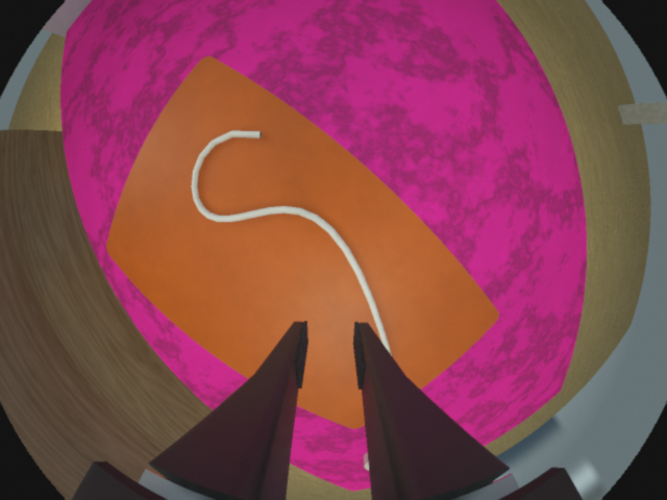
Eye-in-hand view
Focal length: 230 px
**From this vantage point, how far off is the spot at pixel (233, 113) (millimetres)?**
131 mm

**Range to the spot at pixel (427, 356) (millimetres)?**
188 mm

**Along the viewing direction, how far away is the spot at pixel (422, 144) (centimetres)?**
14.0 cm

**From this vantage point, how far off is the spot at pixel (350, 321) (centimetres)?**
17.5 cm

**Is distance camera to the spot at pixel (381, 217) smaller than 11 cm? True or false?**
False

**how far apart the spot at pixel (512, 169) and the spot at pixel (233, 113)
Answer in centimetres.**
22.4 cm

